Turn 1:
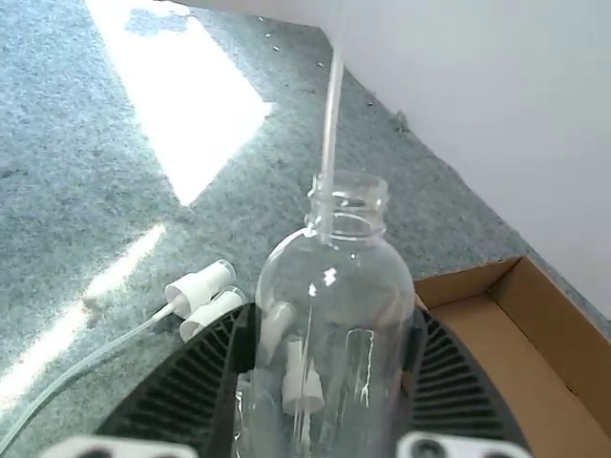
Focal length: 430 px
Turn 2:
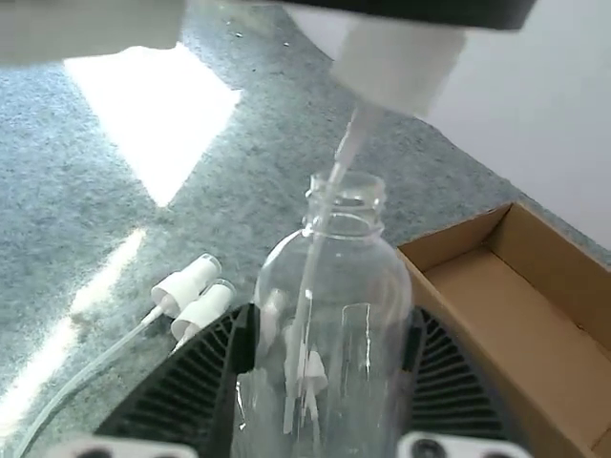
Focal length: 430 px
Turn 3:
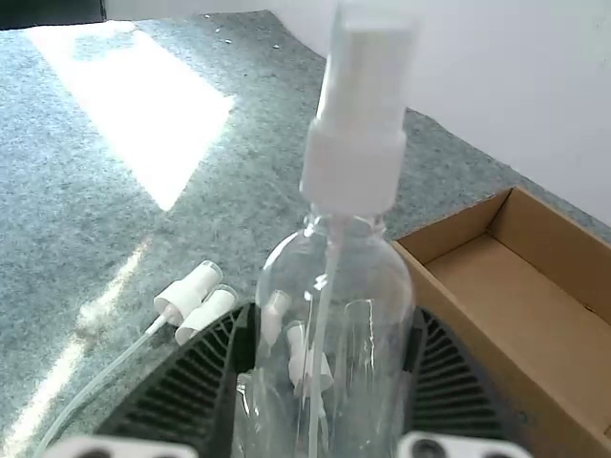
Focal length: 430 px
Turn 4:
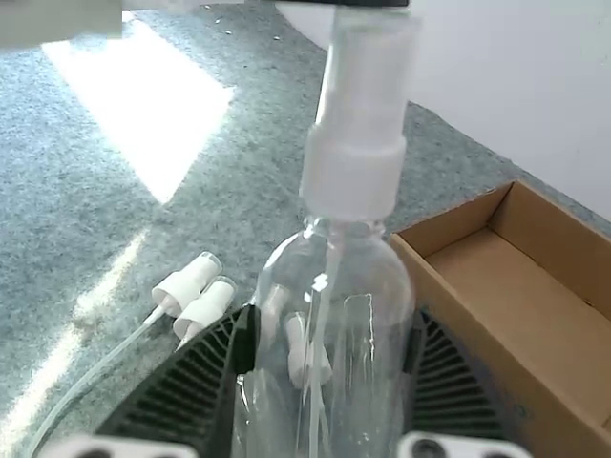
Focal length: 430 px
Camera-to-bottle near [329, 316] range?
4.2 in
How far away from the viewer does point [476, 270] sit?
12.9 in
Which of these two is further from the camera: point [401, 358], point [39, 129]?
Point [39, 129]
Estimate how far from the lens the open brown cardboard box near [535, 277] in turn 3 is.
12.9 in
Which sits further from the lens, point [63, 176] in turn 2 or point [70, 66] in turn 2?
Point [70, 66] in turn 2
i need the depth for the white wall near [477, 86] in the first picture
20.0 in
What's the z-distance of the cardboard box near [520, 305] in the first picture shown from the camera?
13.5 in
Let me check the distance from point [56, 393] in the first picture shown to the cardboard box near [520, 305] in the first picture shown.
12.5 in
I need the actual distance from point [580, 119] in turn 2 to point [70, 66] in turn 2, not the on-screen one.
19.4 in
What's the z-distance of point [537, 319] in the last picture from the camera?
12.0 in
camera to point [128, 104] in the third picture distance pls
15.6 in
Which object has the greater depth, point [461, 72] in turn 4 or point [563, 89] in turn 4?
Point [461, 72] in turn 4
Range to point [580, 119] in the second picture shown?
17.0 in
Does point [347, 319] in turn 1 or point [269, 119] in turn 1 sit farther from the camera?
Point [269, 119] in turn 1
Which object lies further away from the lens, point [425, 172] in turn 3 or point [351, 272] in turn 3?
Point [425, 172] in turn 3
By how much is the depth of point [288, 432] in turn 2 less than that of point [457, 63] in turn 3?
14.9 in
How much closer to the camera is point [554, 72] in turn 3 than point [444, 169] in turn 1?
2.9 in
